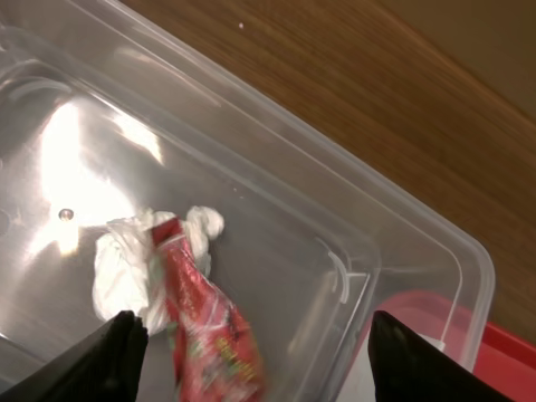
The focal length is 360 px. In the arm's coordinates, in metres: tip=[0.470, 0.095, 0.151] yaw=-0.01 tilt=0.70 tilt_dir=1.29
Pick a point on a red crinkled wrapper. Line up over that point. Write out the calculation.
Red crinkled wrapper: at (207, 328)
Spot straight below the gripper: (212, 304)
Error right in the image ≈ -0.002 m
Error up in the image ≈ -0.013 m
Image right, in the arm's axes = (cos(yaw), sin(yaw)) = (cos(-0.01), sin(-0.01)) = (1.000, -0.010)
Image up, in the arm's axes = (-sin(yaw), cos(yaw)) = (0.010, 1.000)
Move = error right × image right + error up × image up = -0.002 × (1.000, -0.010) + (-0.013) × (0.010, 1.000) = (-0.002, -0.013) m
New position = tip + move = (0.470, 0.095) + (-0.002, -0.013) = (0.468, 0.082) m
Length of the move = √((-0.002)² + (-0.013)²) = 0.013 m
Already lined up (within 0.02 m)? 0.013 < 0.02, so yes
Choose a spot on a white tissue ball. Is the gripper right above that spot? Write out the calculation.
White tissue ball: at (128, 274)
Spot straight below the gripper: (212, 304)
Error right in the image ≈ -0.047 m
Error up in the image ≈ 0.016 m
Image right, in the arm's axes = (cos(yaw), sin(yaw)) = (cos(-0.01), sin(-0.01)) = (1.000, -0.010)
Image up, in the arm's axes = (-sin(yaw), cos(yaw)) = (0.010, 1.000)
Move = error right × image right + error up × image up = -0.047 × (1.000, -0.010) + 0.016 × (0.010, 1.000) = (-0.047, 0.016) m
New position = tip + move = (0.470, 0.095) + (-0.047, 0.016) = (0.423, 0.111) m
Length of the move = √((-0.047)² + 0.016²) = 0.050 m
Lined up (within 0.02 m)? 0.050 ≥ 0.02, so no
